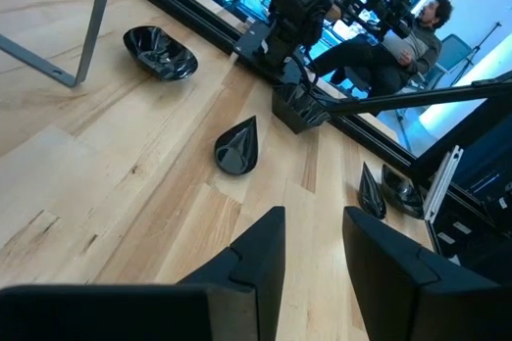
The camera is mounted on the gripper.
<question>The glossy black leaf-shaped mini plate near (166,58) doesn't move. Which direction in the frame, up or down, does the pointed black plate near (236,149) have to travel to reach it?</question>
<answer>up</answer>
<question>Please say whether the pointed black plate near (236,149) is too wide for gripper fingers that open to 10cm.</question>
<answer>no</answer>
